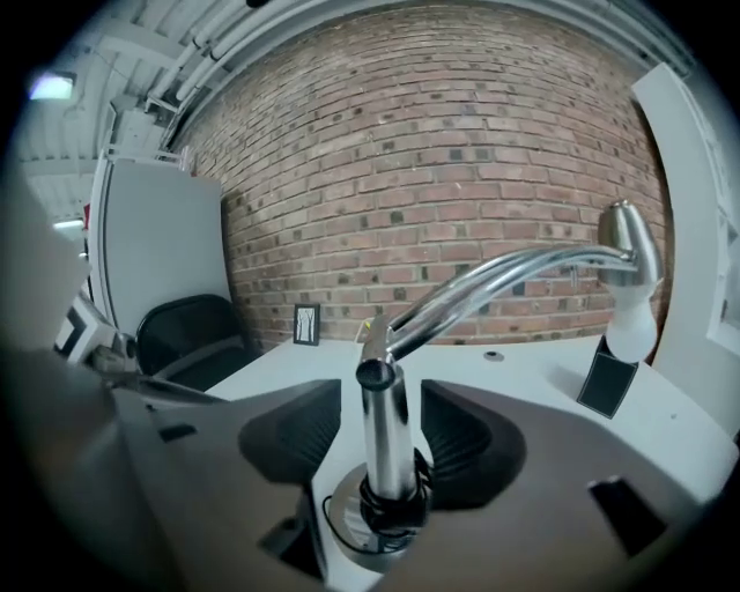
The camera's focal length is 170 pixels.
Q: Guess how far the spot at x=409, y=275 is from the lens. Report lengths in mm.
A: 513 mm
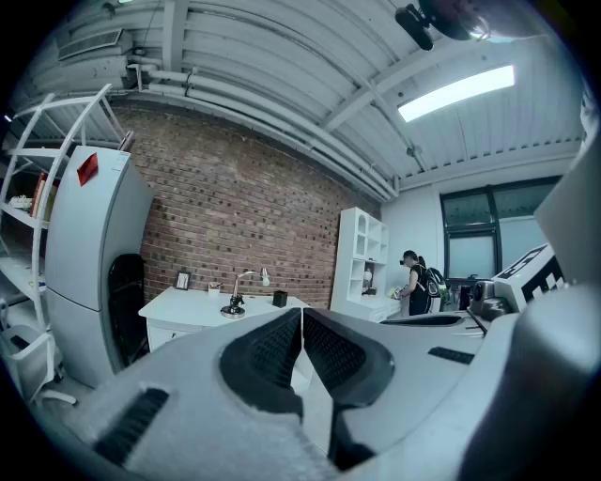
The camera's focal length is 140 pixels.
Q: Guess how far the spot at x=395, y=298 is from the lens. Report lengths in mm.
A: 1765 mm
